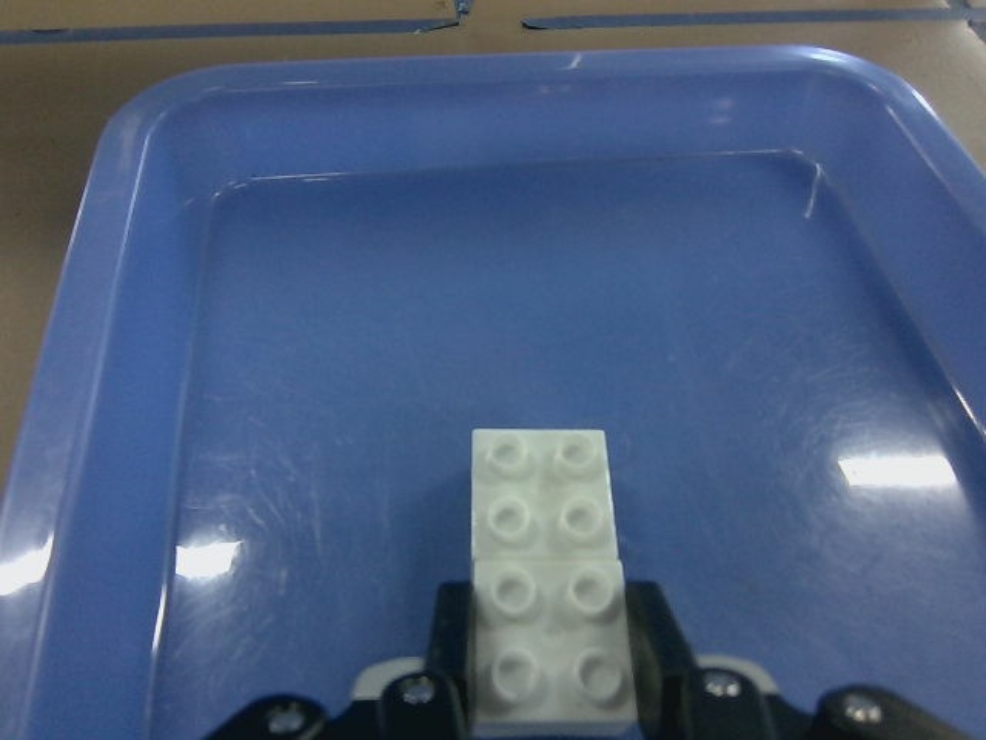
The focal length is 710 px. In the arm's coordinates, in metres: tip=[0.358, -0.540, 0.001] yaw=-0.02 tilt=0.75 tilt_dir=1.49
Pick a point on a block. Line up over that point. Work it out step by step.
Block: pixel (543, 500)
Where the gripper would land: (550, 632)
Gap right in the picture ≈ -0.002 m
Gap up in the picture ≈ 0.023 m
Picture right, in the arm's axes = (cos(yaw), sin(yaw)) = (cos(-0.02), sin(-0.02)) = (1.000, -0.020)
Picture up, in the arm's axes = (-sin(yaw), cos(yaw)) = (0.020, 1.000)
Move = gap right · picture right + gap up · picture up = -0.002 · (1.000, -0.020) + 0.023 · (0.020, 1.000) = (-0.002, 0.023) m
New position = tip + move = (0.358, -0.540) + (-0.002, 0.023) = (0.356, -0.517) m
Distance to move = √((-0.002)² + 0.023²) = 0.023 m
Lined up before moving (within 0.02 m)? 0.023 ≥ 0.02, so no
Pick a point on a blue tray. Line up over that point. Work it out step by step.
Blue tray: pixel (710, 255)
Where the gripper would land: (550, 632)
Gap right in the picture ≈ 0.060 m
Gap up in the picture ≈ 0.121 m
Picture right, in the arm's axes = (cos(yaw), sin(yaw)) = (cos(-0.02), sin(-0.02)) = (1.000, -0.020)
Picture up, in the arm's axes = (-sin(yaw), cos(yaw)) = (0.020, 1.000)
Move = gap right · picture right + gap up · picture up = 0.060 · (1.000, -0.020) + 0.121 · (0.020, 1.000) = (0.062, 0.120) m
New position = tip + move = (0.358, -0.540) + (0.062, 0.120) = (0.420, -0.420) m
Distance to move = √(0.062² + 0.120²) = 0.135 m
Lined up before moving (within 0.02 m)? 0.135 ≥ 0.02, so no
